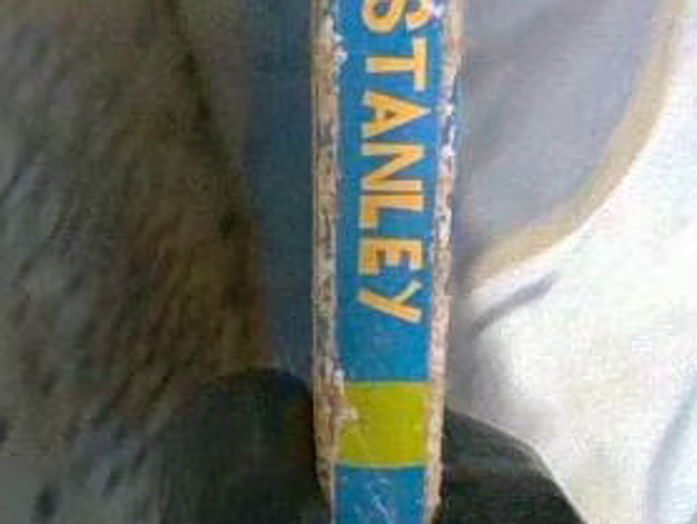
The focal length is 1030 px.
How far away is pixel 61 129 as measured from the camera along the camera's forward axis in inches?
7.05

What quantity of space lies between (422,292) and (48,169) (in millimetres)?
119

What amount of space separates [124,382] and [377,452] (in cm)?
11.3

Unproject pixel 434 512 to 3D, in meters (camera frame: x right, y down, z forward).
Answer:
(0.006, 0.018, 0.071)

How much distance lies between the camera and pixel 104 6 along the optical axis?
0.200m

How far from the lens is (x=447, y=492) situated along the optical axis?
74mm

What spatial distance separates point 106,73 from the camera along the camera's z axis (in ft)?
0.641

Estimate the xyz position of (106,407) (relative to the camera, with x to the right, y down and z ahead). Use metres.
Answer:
(-0.041, 0.025, 0.169)

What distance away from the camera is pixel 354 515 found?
7.1 cm

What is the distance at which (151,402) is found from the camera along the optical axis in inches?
7.07

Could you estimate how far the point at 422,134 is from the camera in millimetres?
70

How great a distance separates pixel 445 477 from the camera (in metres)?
0.075

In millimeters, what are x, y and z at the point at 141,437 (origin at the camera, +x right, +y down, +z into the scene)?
(-36, 31, 174)

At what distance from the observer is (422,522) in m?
0.071
